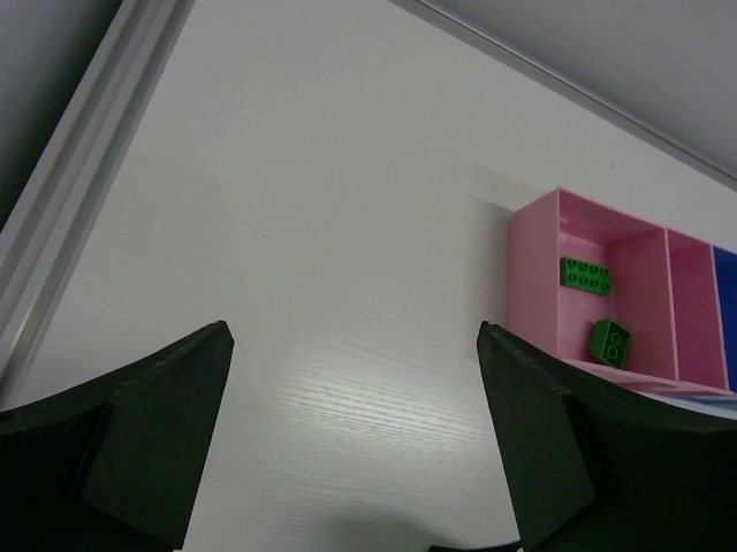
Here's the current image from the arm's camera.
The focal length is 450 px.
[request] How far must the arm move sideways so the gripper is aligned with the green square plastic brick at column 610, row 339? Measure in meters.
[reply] right by 0.257m
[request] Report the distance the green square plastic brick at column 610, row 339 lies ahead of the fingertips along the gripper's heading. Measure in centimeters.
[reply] roughly 16.7cm
